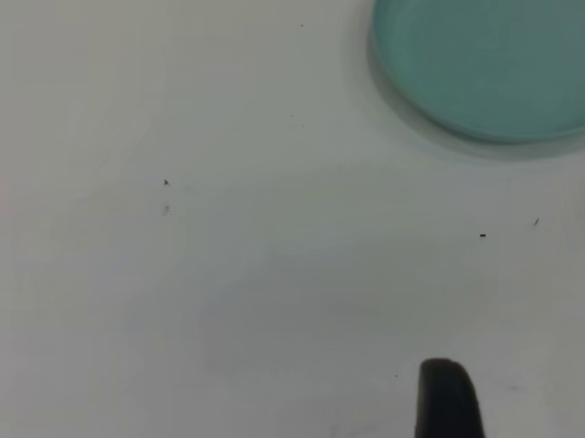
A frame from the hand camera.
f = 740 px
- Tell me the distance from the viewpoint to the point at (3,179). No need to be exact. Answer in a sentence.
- The camera depth at the point at (3,179) is 516 millimeters.
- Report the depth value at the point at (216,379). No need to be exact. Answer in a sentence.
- Looking through the camera, the point at (216,379) is about 433 millimeters away.
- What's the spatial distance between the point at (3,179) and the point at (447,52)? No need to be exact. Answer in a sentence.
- The distance from the point at (3,179) to the point at (447,52) is 319 millimeters.
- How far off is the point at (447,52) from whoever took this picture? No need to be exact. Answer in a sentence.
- From where the picture was taken, the point at (447,52) is about 527 millimeters away.
